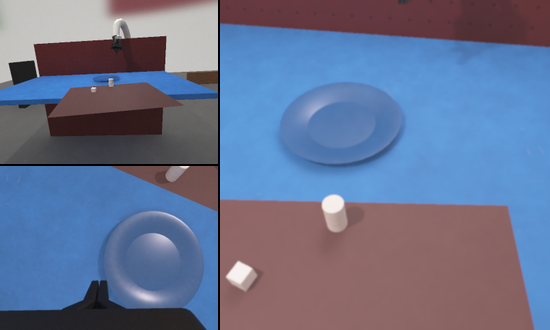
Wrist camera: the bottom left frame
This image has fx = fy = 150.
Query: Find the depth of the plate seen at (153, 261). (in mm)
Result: about 311 mm
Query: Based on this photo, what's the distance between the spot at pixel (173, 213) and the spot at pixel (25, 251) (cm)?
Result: about 32 cm
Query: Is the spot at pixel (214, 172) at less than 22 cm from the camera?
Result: no
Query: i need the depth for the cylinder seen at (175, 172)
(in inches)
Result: about 12 in
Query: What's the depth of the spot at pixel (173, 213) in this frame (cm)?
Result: about 33 cm
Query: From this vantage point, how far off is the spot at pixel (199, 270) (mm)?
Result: about 309 mm
